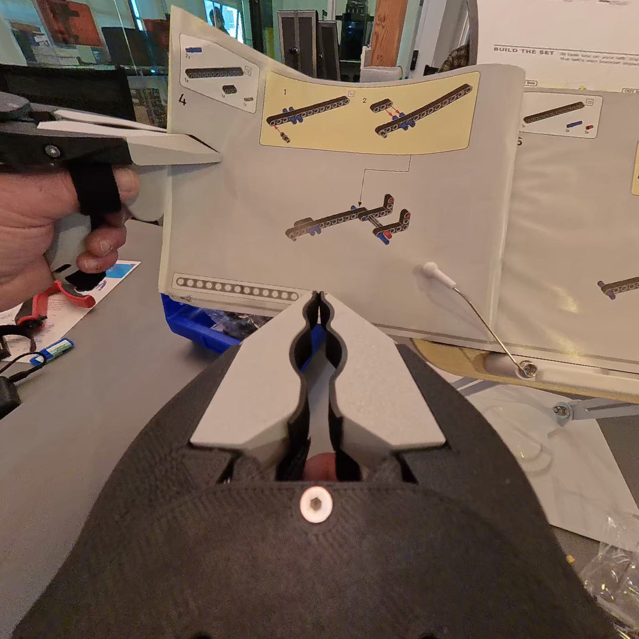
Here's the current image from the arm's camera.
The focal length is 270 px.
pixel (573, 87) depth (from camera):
19.7 centimetres.
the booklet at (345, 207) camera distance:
20.7 centimetres.
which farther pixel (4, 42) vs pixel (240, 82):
Pixel (4, 42).
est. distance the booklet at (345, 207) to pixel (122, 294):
49.9 centimetres.
